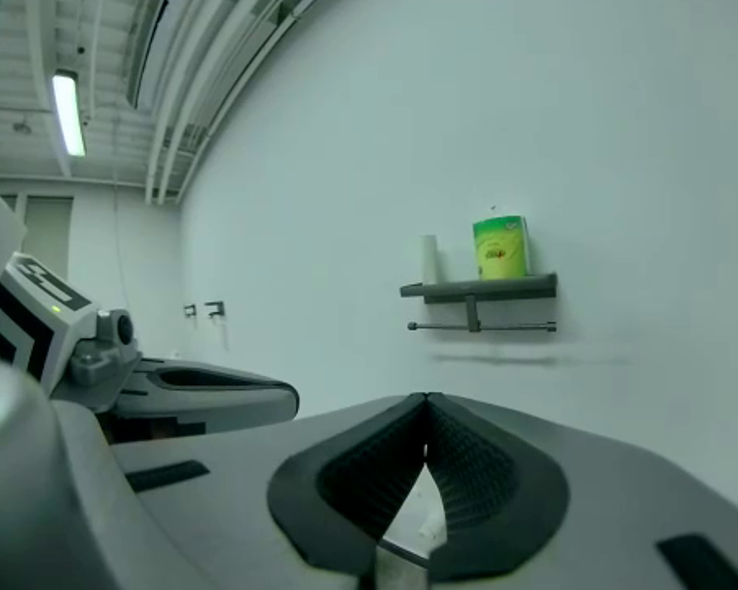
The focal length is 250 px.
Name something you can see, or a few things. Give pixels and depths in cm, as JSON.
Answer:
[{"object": "wrapped roll", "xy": [499, 247], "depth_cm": 34.9}, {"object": "tube", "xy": [431, 257], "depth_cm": 47.7}]

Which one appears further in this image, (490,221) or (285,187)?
(285,187)

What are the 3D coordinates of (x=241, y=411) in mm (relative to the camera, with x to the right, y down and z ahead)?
(-76, 68, 139)

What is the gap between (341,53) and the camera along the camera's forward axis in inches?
28.32

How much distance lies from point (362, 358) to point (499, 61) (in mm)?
859

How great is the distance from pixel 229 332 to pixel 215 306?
0.34m

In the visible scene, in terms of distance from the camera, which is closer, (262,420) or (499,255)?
(262,420)

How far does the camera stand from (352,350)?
75.7 centimetres

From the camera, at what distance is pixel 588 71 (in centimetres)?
23.6

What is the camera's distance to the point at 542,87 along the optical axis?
1.012 feet

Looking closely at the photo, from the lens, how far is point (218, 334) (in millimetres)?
1847

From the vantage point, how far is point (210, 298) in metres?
1.95

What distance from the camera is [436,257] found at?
48.2 centimetres

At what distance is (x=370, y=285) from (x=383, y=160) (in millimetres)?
342

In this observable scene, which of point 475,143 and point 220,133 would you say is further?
point 220,133

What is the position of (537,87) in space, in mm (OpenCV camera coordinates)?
(322, -423, 316)

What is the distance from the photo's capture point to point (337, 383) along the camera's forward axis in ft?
2.72

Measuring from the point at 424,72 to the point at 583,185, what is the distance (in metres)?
0.51
